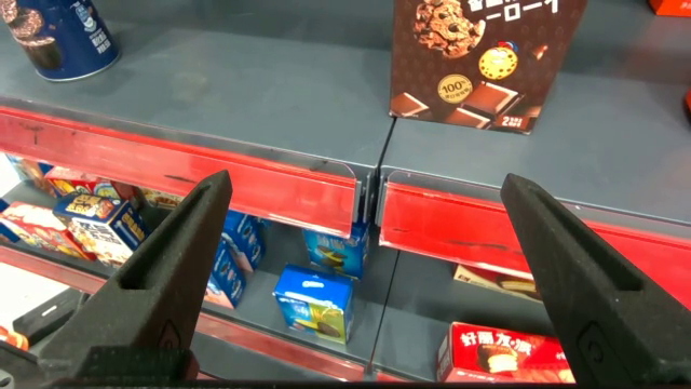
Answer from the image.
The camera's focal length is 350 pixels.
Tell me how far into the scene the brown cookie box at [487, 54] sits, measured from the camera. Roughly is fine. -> Around 198 mm.
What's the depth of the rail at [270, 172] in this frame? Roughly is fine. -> Around 235 mm.
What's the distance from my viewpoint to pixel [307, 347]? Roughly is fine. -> Around 509 mm.
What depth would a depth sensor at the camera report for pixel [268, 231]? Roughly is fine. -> Around 614 mm.
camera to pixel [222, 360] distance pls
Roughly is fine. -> Around 617 mm.
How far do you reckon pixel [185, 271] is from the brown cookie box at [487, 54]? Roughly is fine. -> Around 191 mm.
